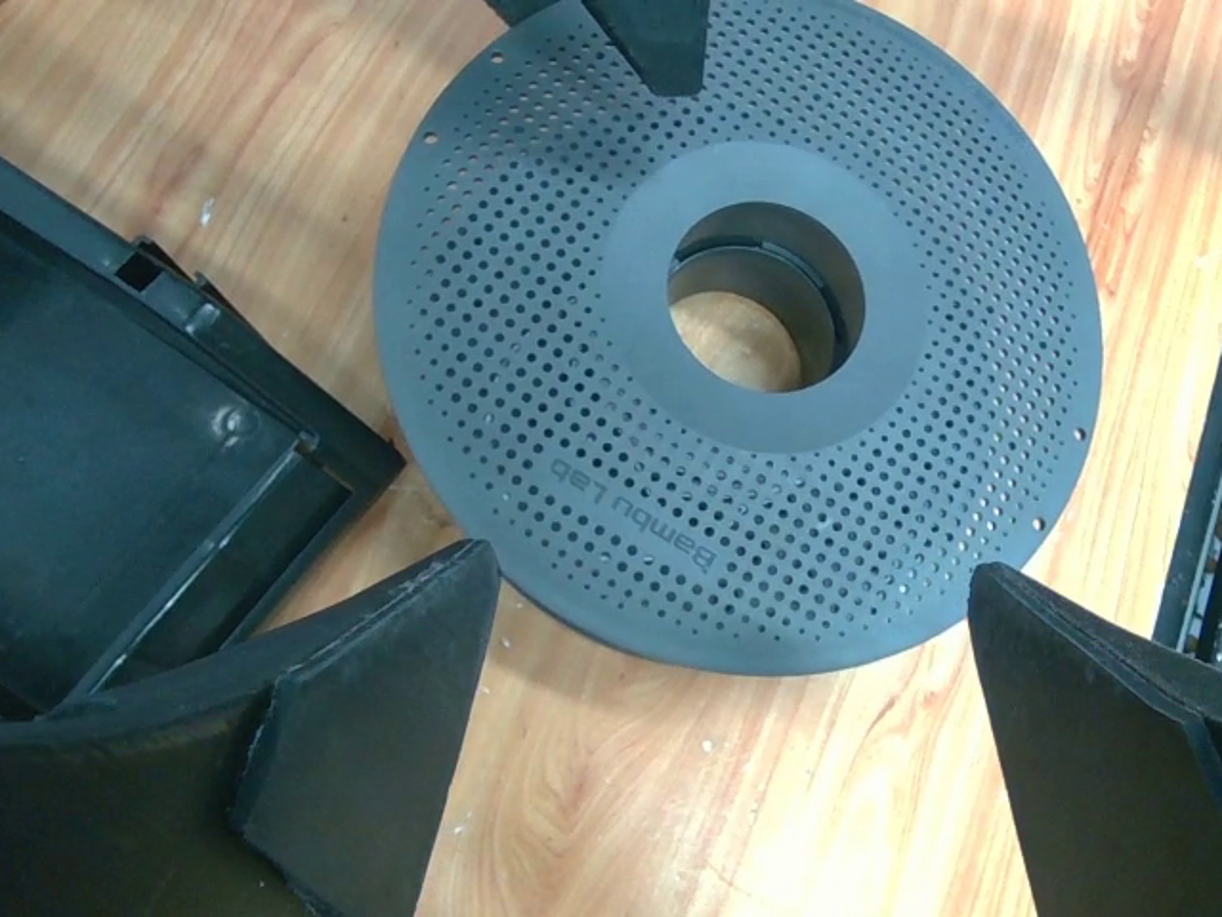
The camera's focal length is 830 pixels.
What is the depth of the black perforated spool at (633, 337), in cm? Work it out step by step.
Physical span ≈ 19.4 cm
Endpoints: (380, 337), (1098, 337)
Apparent span = 1098 - 380 = 718 px
Depth = focal length × physical span / apparent span = 830 × 19.4 / 718 = 22.4 cm
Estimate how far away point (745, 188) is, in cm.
22.6
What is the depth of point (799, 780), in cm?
26.2
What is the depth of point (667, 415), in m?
0.208
